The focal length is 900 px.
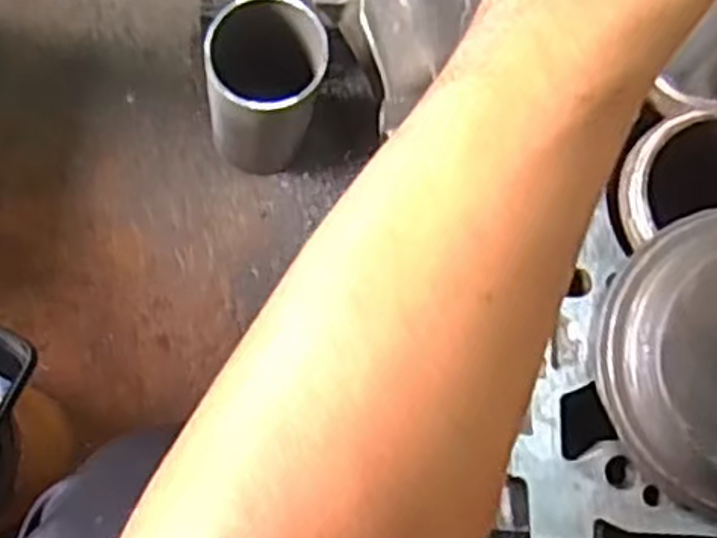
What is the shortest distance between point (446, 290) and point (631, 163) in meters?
0.24

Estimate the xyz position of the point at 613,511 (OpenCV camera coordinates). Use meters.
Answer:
(0.104, 0.103, 0.392)

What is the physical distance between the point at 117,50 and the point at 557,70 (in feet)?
1.74

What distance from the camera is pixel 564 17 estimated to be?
0.802 ft

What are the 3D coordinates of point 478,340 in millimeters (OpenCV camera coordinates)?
(27, 18, 219)

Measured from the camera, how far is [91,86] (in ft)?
2.25

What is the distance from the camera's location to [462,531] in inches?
8.51

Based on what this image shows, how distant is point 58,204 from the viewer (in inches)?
26.19

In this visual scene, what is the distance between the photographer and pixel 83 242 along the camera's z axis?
660 mm

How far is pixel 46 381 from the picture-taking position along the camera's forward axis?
63.7 cm

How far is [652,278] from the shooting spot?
1.306ft

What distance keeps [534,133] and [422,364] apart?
0.07 m

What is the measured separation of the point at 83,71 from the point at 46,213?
11.7cm

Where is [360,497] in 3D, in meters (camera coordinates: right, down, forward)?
(0.000, 0.051, 0.197)

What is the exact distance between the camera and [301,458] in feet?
0.64

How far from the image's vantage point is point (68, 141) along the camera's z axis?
0.68 m
